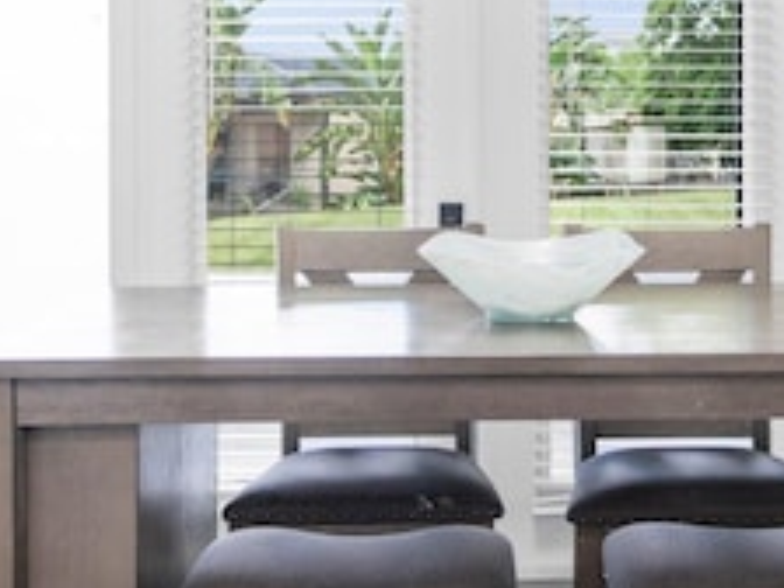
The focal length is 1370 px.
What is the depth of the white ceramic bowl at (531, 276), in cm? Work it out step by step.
Endpoints: (418, 255), (642, 254)
Real span ~ 34.2 cm
Span in the image = sqrt((642 - 418)**2 + (255 - 254)**2) = 224 px
Distance = focal length * real span / span in the image = 1370 * 34.2 / 224 = 209.2 cm
